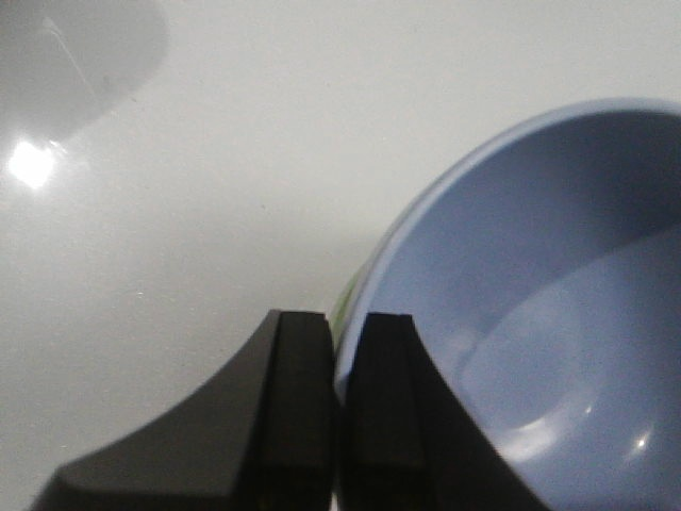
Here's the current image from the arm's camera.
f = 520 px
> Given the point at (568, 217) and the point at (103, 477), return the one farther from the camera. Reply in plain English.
The point at (568, 217), I'd say.
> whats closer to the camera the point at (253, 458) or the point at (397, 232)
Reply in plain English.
That's the point at (253, 458).
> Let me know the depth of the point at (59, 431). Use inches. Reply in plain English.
10.2 in from the camera.
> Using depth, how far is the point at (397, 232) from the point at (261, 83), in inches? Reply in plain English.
My estimate is 7.7 in.
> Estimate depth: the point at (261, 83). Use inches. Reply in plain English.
Its depth is about 12.2 in.
